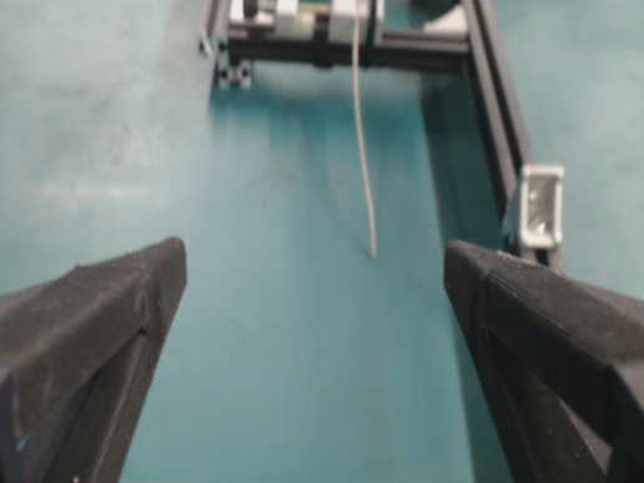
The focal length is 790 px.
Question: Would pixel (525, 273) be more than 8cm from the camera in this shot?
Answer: Yes.

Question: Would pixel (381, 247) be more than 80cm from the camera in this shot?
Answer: No.

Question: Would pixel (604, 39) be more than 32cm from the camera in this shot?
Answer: Yes.

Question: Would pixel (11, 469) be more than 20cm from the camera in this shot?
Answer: No.

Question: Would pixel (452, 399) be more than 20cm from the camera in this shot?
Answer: Yes.

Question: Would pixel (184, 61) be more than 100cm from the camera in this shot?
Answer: No.

